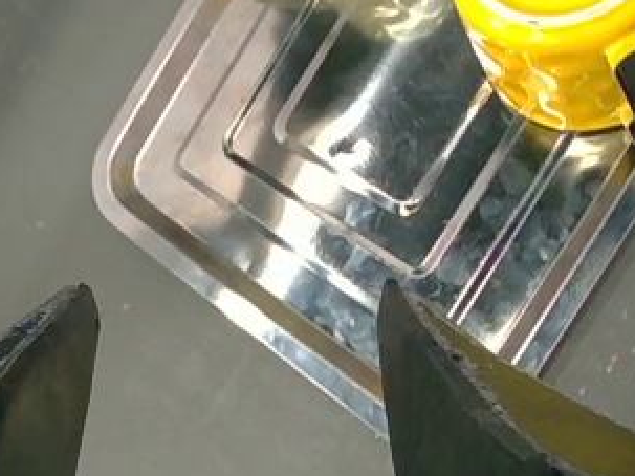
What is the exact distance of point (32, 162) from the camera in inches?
19.07

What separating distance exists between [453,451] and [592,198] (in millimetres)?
280

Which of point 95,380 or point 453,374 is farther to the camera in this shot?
point 95,380

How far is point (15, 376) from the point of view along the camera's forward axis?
0.098 m

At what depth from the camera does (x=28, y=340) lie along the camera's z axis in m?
0.109

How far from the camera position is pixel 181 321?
16.83 inches

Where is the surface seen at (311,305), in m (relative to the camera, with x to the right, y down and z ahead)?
(-0.004, 0.032, 0.400)

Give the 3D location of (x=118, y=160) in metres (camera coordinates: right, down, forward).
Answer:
(-0.111, -0.043, 0.451)

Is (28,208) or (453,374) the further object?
(28,208)

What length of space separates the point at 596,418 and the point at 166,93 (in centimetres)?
38.8

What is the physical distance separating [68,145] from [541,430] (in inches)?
16.98

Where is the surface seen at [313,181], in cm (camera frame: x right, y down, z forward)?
(-0.3, -2.8, 41.0)

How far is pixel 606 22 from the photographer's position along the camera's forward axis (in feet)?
0.918

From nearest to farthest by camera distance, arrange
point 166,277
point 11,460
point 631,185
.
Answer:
point 11,460
point 631,185
point 166,277

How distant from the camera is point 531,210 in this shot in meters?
0.367

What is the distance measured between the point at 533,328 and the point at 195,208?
0.182 m

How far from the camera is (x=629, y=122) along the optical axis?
337mm

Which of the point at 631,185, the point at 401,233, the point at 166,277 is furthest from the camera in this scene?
the point at 166,277

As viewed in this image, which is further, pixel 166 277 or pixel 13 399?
pixel 166 277

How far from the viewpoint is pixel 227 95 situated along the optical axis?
1.435 ft

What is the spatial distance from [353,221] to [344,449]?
0.106 metres

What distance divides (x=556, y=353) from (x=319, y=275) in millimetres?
114

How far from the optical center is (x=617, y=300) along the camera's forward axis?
1.144ft
